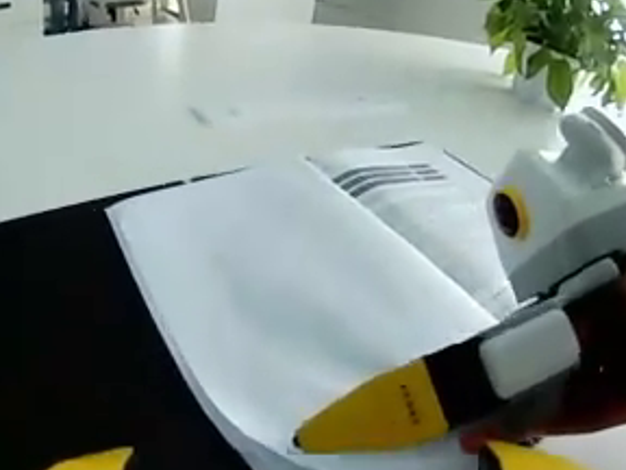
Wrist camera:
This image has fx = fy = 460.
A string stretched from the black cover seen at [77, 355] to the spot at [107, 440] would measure 2 inches.
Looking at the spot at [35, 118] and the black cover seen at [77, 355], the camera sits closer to the black cover seen at [77, 355].
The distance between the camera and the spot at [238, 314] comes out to 10 inches.
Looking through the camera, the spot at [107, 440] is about 7 inches away.
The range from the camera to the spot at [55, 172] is 14 inches.
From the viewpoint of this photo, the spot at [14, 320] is 9 inches away.
